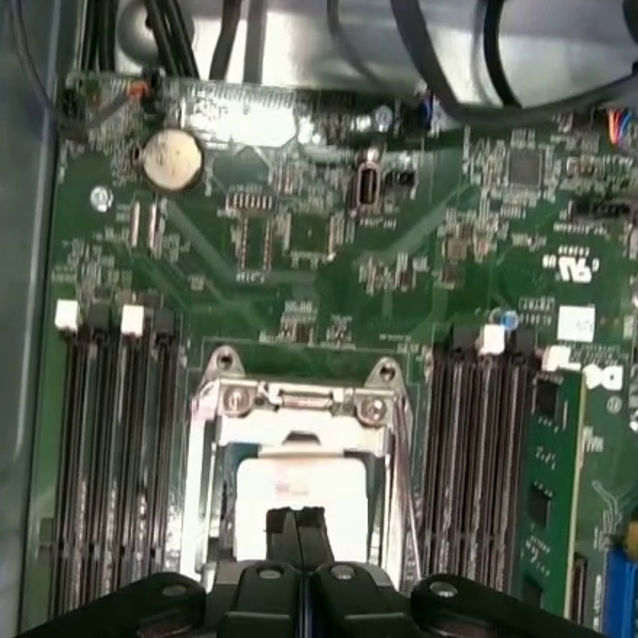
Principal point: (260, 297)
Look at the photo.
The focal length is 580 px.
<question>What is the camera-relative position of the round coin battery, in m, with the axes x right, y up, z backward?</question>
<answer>(-0.030, 0.046, -0.191)</answer>
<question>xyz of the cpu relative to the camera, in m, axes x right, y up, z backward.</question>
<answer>(0.013, -0.061, -0.188)</answer>
